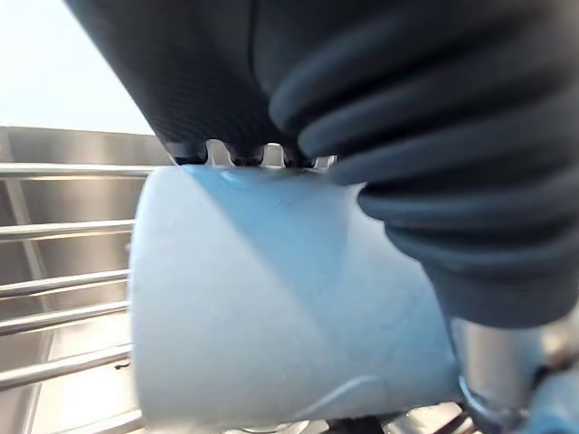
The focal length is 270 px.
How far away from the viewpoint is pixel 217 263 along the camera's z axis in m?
0.07

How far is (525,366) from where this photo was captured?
0.06 metres

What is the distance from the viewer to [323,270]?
76 mm

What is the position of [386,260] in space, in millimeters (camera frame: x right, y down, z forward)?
(26, 10, 80)

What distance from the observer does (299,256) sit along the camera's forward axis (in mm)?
76

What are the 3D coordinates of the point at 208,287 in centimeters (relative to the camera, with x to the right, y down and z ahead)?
(-2.3, 1.6, 7.1)

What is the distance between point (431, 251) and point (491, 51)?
0.04 m

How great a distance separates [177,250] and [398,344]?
0.07 m

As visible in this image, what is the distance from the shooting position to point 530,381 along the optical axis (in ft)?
0.21

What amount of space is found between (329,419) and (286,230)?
57mm

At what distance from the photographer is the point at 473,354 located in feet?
0.23

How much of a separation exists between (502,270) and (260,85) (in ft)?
0.21

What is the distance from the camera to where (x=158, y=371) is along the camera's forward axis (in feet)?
0.22

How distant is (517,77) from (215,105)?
6.3 centimetres

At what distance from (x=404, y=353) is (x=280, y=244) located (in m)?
0.04

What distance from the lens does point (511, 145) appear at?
0.05 metres

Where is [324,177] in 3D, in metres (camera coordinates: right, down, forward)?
(0.009, -0.016, 0.090)

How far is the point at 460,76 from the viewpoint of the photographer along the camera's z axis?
0.04 m
